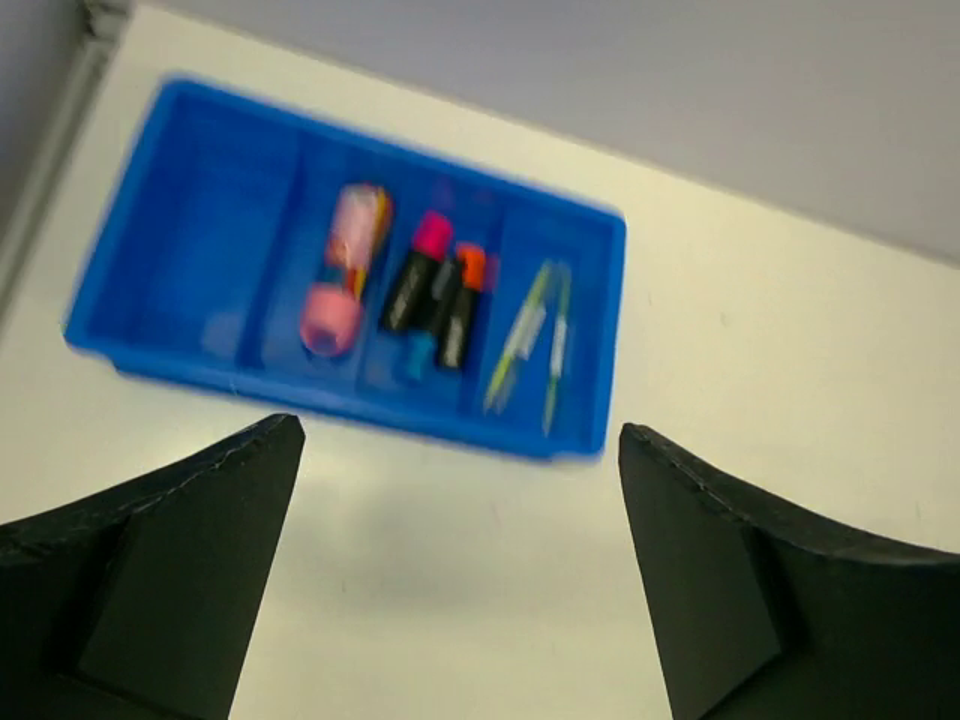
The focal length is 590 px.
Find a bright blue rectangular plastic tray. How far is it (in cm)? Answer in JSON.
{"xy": [194, 225], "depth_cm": 44.9}
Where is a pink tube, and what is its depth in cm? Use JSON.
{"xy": [330, 318], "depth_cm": 41.8}
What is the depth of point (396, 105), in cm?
53.0
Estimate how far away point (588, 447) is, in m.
0.41
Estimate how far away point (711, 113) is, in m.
0.52
